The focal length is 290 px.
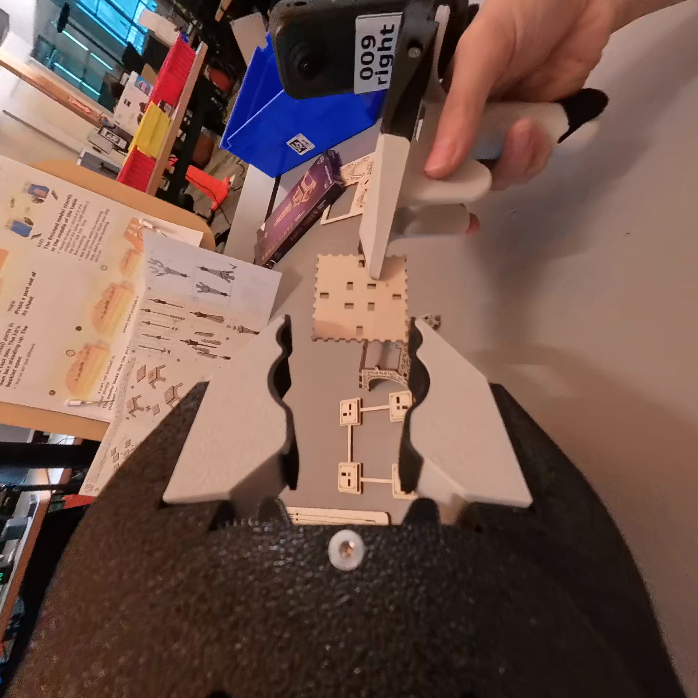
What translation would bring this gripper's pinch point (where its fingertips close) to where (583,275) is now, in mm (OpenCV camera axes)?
(153, -34, 39)

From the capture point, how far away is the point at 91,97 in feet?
16.03

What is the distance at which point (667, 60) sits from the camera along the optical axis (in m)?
0.19

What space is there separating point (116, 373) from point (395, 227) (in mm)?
417

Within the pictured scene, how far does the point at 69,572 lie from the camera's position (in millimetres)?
50

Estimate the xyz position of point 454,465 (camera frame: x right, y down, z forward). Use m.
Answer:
(0.025, 0.027, 0.068)

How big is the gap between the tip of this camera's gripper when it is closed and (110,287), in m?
0.41

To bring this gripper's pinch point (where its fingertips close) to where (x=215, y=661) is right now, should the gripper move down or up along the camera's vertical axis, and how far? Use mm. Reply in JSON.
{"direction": "down", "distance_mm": 56}

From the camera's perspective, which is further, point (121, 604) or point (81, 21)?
point (81, 21)

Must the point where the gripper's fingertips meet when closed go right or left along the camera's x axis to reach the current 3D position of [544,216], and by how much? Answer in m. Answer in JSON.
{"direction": "right", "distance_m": 0.145}

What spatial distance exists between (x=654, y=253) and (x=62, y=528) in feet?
7.67

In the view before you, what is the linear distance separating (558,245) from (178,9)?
16.907ft

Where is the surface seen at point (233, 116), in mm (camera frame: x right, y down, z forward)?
(-205, -412, 519)

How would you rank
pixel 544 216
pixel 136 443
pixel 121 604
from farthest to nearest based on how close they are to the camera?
pixel 136 443 > pixel 544 216 > pixel 121 604

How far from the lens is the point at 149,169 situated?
1.54 meters

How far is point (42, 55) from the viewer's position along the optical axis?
4560 mm

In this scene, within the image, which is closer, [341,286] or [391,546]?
[391,546]

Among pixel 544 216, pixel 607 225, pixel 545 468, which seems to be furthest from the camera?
pixel 544 216

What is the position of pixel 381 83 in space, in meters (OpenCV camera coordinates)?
(0.023, -0.186, 0.205)

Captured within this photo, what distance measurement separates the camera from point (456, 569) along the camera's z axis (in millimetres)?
48

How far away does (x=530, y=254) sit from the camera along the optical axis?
217 mm

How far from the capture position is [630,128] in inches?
7.73

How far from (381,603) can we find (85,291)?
1.649 feet

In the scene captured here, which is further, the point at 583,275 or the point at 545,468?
the point at 583,275

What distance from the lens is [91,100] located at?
191.86 inches

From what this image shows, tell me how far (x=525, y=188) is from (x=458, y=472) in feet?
0.84

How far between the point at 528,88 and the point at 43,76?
7.58m
